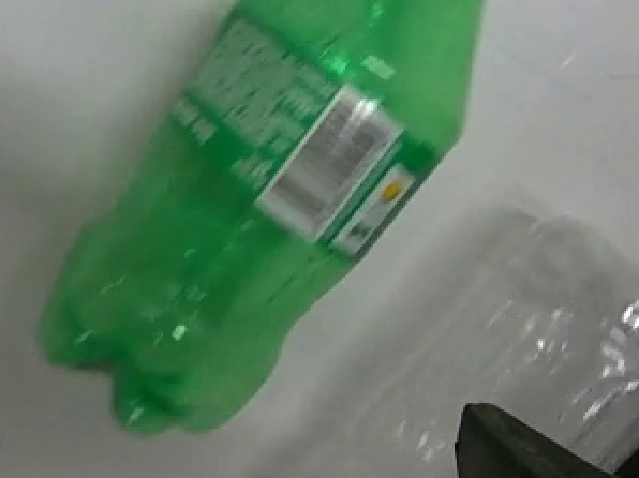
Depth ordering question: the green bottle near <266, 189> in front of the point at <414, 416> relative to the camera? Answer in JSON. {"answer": true}
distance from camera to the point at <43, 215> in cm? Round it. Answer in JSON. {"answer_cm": 23}
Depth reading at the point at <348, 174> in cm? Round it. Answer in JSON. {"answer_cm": 18}
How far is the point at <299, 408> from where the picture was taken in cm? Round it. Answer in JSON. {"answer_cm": 27}
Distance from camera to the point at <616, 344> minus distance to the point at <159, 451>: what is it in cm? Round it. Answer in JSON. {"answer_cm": -4}
